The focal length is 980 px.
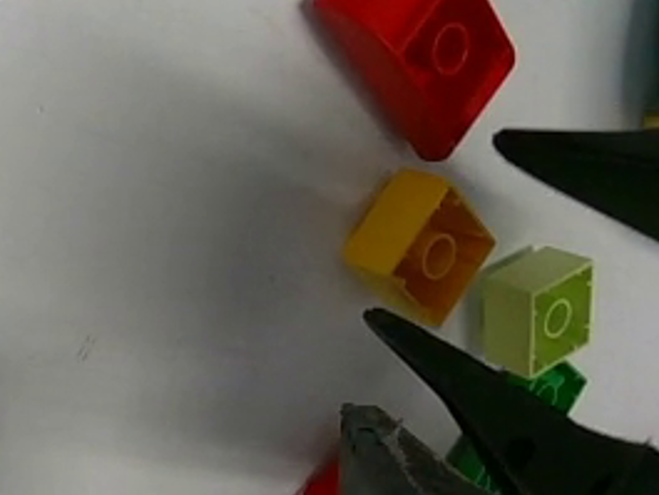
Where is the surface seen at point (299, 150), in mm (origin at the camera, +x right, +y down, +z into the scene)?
(-9, -25, 263)

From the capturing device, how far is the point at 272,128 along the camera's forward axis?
25.4cm

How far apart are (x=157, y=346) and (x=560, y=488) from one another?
0.11 meters

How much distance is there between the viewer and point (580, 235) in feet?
1.19

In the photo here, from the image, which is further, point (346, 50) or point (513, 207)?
point (513, 207)

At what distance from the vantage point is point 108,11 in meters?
0.21

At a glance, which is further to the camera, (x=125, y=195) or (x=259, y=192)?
(x=259, y=192)

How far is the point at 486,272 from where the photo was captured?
1.086 feet

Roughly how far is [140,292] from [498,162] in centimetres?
13.3

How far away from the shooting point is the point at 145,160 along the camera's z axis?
231 millimetres

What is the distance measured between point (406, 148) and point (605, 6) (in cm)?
9.4

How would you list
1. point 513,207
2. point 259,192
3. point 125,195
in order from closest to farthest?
1. point 125,195
2. point 259,192
3. point 513,207

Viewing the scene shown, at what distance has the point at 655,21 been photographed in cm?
35.7

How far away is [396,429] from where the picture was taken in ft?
0.43

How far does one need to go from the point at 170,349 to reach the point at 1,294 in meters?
0.05

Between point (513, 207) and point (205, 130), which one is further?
point (513, 207)

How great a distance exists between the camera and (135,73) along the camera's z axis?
0.731 ft

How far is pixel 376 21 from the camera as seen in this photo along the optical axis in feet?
0.80

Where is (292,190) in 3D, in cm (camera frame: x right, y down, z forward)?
(-1.1, -1.5, 26.5)

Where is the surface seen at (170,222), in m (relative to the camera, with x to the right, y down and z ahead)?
(-0.040, -0.006, 0.240)

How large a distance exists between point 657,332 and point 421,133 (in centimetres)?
19.3

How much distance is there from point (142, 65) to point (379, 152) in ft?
0.27

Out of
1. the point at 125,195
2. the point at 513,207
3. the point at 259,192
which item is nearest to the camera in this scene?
the point at 125,195
